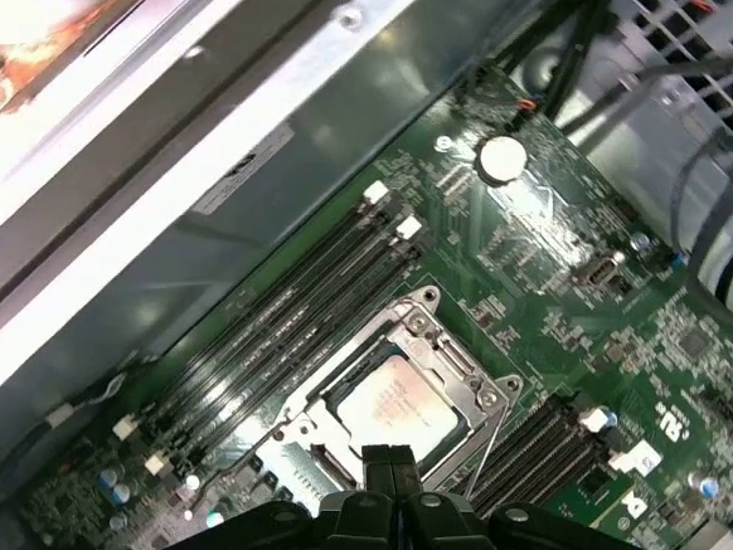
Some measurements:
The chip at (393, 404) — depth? Around 22.0 cm
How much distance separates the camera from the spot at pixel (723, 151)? Around 24.1 cm
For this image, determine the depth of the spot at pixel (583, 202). Around 23.0 cm
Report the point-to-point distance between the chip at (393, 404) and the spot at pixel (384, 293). Around 4.9 cm
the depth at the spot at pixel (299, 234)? Around 22.7 cm
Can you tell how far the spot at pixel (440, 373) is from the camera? Around 22.2 cm
